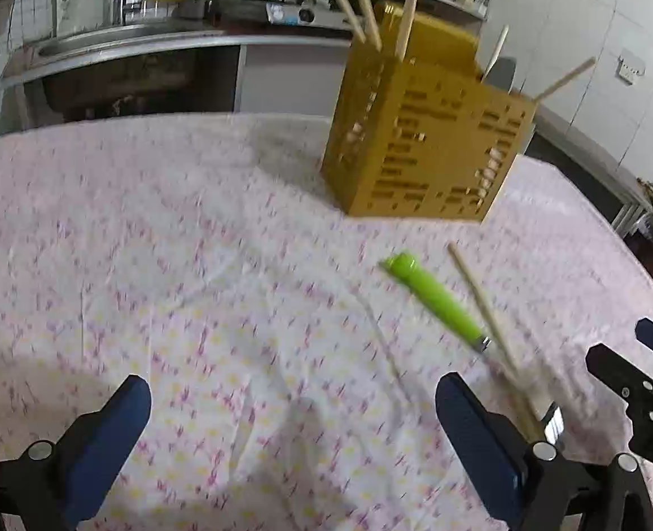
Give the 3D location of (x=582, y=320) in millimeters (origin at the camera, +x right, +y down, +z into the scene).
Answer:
(237, 46, 254)

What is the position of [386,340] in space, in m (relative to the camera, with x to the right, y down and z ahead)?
(0.035, 0.042, 0.193)

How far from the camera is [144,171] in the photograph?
25.1 cm

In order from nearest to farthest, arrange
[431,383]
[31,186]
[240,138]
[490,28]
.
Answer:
[431,383] < [31,186] < [240,138] < [490,28]

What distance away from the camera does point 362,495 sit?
0.427ft

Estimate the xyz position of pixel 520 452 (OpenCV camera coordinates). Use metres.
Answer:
(0.050, 0.045, 0.068)

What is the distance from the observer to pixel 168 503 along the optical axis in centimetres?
10.7

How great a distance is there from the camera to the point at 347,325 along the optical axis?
0.635ft

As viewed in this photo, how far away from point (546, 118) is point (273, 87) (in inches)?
40.90

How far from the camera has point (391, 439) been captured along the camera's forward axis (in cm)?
15.2

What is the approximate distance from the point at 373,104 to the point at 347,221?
90mm

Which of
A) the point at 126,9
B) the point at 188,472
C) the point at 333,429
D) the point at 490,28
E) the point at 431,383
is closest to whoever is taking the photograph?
the point at 188,472

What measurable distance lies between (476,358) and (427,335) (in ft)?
0.120

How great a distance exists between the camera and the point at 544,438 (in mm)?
165

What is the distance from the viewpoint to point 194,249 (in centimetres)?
20.5

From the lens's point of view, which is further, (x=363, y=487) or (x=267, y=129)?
(x=267, y=129)

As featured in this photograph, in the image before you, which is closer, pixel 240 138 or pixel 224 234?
pixel 224 234

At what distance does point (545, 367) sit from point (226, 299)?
0.724 feet

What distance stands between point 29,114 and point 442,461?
2.915 ft

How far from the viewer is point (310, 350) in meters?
0.177

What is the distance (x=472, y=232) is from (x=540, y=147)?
117.4cm

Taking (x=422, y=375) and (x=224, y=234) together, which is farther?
(x=224, y=234)

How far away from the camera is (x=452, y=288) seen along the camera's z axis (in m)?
0.238
